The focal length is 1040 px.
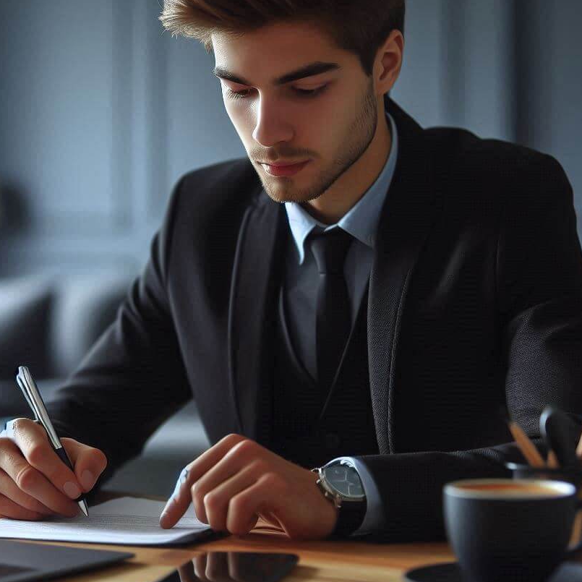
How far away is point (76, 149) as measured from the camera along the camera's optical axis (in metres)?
6.28

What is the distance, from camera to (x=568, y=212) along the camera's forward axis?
149 centimetres

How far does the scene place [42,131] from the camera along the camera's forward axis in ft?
20.9

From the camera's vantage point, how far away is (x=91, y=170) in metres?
6.26

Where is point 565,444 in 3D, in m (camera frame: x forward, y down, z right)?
(0.82, 0.12, 0.21)

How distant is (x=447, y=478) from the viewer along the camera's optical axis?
3.42ft

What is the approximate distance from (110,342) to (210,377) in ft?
0.58

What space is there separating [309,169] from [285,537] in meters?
0.54

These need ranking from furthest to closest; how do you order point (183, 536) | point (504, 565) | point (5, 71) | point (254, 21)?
point (5, 71) > point (254, 21) > point (183, 536) > point (504, 565)

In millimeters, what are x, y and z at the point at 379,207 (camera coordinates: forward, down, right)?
(1544, -123, 131)

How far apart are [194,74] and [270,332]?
470cm

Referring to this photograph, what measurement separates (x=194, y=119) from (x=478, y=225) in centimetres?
474

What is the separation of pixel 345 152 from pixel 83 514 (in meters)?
0.61

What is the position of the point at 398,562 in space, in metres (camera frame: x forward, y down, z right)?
(0.92, 0.24, 0.09)

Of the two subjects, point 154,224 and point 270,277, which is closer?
point 270,277

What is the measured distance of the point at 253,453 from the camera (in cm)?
101

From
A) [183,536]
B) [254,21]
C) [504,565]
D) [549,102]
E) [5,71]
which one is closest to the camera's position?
[504,565]

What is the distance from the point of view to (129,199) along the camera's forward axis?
20.3ft

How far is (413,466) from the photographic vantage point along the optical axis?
3.43 ft

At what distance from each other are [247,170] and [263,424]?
0.44m

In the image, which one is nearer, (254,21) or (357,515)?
(357,515)

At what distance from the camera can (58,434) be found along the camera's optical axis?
1370 mm

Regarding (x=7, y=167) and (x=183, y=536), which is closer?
(x=183, y=536)
